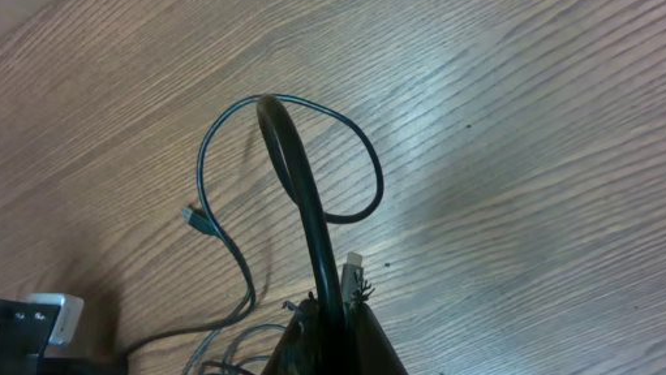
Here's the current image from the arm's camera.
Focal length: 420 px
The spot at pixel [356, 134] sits 38.0 centimeters from the camera.
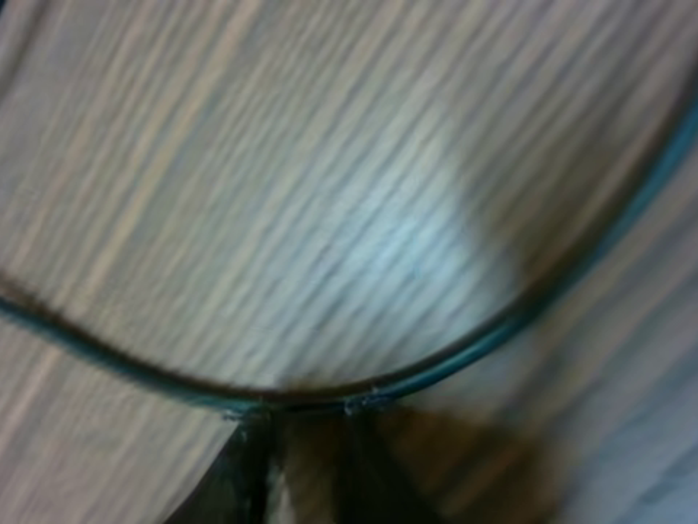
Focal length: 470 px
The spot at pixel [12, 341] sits 12.6 centimeters from the camera.
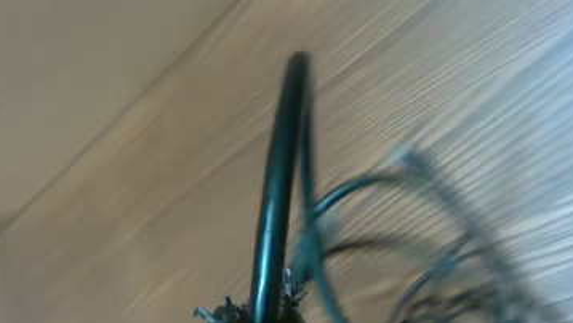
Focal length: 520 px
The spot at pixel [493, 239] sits 46.9 centimeters from the camera.
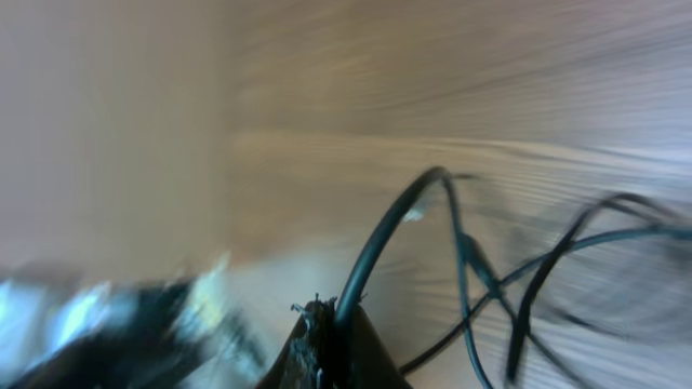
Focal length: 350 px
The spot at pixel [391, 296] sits 47.9 centimeters from the camera.
